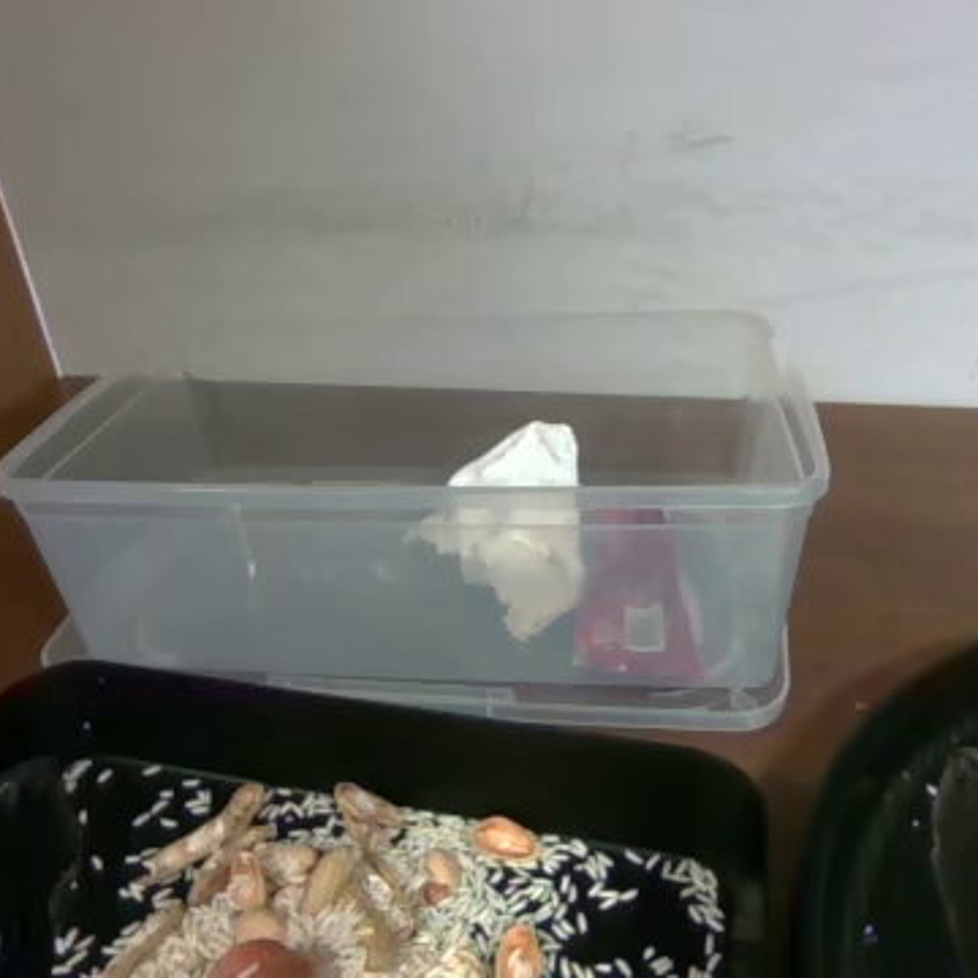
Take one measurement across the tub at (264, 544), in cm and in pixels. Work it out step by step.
True size ≈ 28.7 cm
Opposite edges: (14, 506), (807, 522)
Size in the image = sqrt((807 - 14)^2 + (522 - 506)^2) = 793 px
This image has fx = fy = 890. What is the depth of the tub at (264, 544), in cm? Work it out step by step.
Distance from the camera = focal length * true size / size in the image = 890 * 28.7 / 793 = 32.2 cm
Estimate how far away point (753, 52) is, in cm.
51.5
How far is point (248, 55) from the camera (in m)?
0.585
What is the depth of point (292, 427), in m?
0.516
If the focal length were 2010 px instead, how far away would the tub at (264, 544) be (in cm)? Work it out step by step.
Distance from the camera = focal length * true size / size in the image = 2010 * 28.7 / 793 = 72.7 cm
